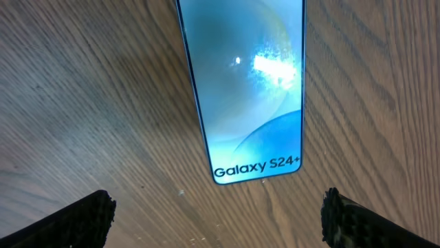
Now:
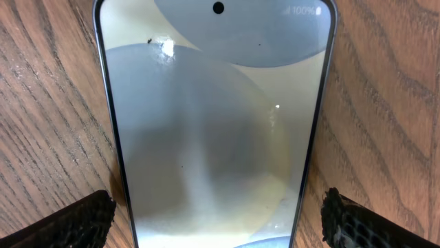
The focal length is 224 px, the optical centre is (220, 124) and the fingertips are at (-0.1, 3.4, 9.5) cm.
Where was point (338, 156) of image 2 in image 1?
[324, 49]
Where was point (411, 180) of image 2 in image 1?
[377, 61]
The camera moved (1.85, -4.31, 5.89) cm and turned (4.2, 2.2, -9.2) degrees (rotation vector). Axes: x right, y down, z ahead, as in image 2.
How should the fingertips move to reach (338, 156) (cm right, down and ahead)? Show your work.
Same point in image 1: (324, 49)
Lens distortion: small
Corrected for the turn = (324, 49) rotated by (-4.2, -2.2, 9.2) degrees = (321, 84)
Disparity in y = 84 - 156 = -72 px
Pixels from centre = 84 - 124 = -40 px
Depth = (focal length × move down - pixels from centre × move ahead) / disparity = (224 × (-4.31) - (-40) × 5.89) / (-72) = (-965.44 - (-235.6)) / (-72) = -729.84 / (-72) = 10.1 cm
Right of the camera = (x - centre x) × depth / focal length = (338 - 220) × 10.1 / 224 = 5.3 cm
Down from the camera = (y - centre y) × depth / focal length = (156 - 124) × 10.1 / 224 = 1.4 cm
From the fingertips = (right, down, depth) - fingertips = (5.3, 1.4, 10.1) - (-0.1, 3.4, 9.5) = (5.4, -2.0, 0.6) cm
Between the fingers? no
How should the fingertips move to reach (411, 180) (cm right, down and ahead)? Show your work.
Same point in image 1: (377, 61)
Lens distortion: small
Corrected for the turn = (377, 61) rotated by (-4.2, -2.2, 9.2) degrees = (369, 104)
Disparity in y = 104 - 180 = -76 px
Pixels from centre = 104 - 124 = -20 px
Depth = (focal length × move down - pixels from centre × move ahead) / disparity = (224 × (-4.31) - (-20) × 5.89) / (-76) = (-965.44 - (-117.8)) / (-76) = -847.64 / (-76) = 11.2 cm
Right of the camera = (x - centre x) × depth / focal length = (411 - 220) × 11.2 / 224 = 9.5 cm
Down from the camera = (y - centre y) × depth / focal length = (180 - 124) × 11.2 / 224 = 2.8 cm
From the fingertips = (right, down, depth) - fingertips = (9.5, 2.8, 11.2) - (-0.1, 3.4, 9.5) = (9.6, -0.6, 1.7) cm
Between the fingers? no
